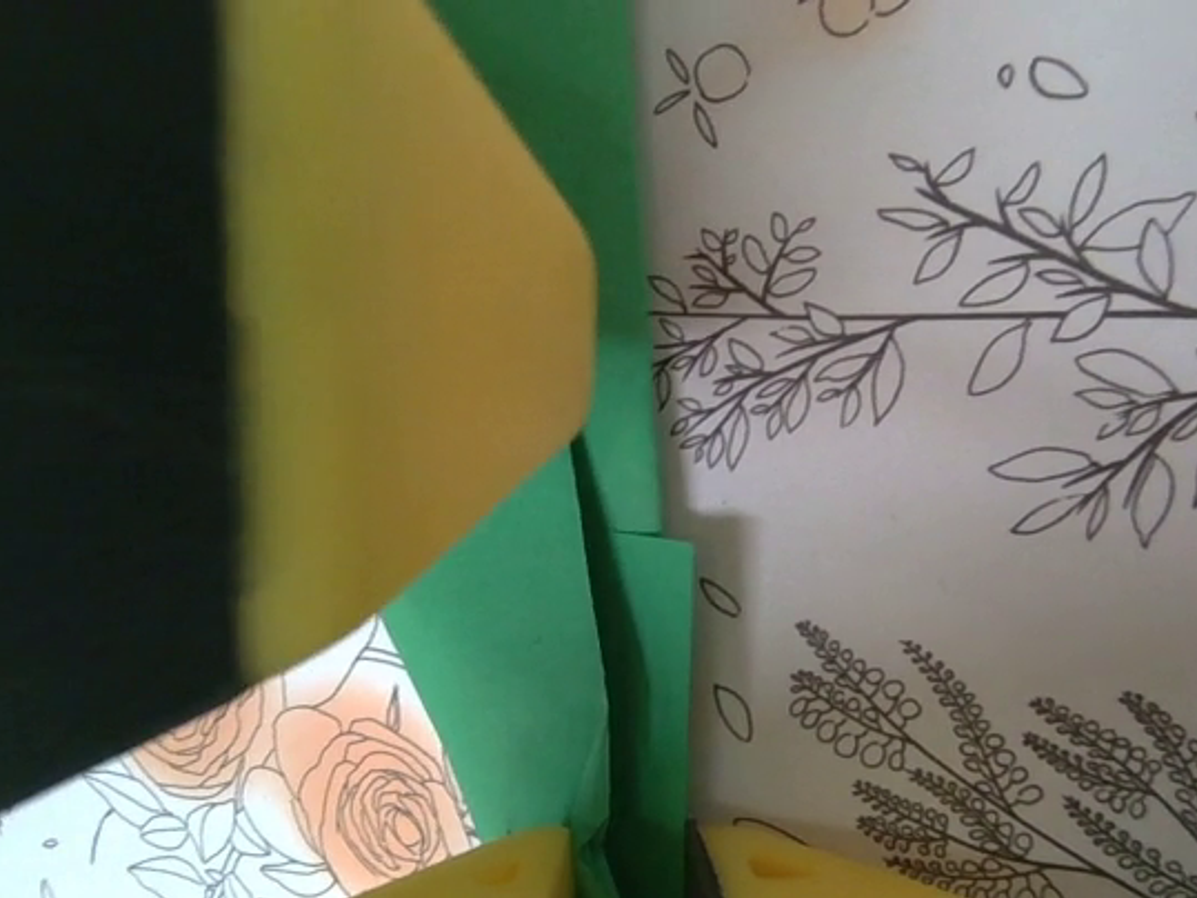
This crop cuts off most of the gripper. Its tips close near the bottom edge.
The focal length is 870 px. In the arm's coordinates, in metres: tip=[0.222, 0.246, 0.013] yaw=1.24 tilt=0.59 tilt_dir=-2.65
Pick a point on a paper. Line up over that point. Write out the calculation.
Paper: pixel (989, 256)
Spot straight below the gripper: (634, 863)
Offset right in the picture ≈ 0.035 m
Offset up in the picture ≈ 0.061 m
Picture right, in the arm's axes = (cos(yaw), sin(yaw)) = (cos(1.24), sin(1.24)) = (0.325, 0.946)
Picture up, in the arm's axes = (-sin(yaw), cos(yaw)) = (-0.946, 0.325)
Move = offset right × picture right + offset up × picture up = 0.035 × (0.325, 0.946) + 0.061 × (-0.946, 0.325) = (-0.046, 0.053) m
Goal = tip + move = (0.222, 0.246) + (-0.046, 0.053) = (0.176, 0.299) m
Length of the move = √((-0.046)² + 0.053²) = 0.070 m
Already lined up (within 0.02 m)? 0.070 ≥ 0.02, so no
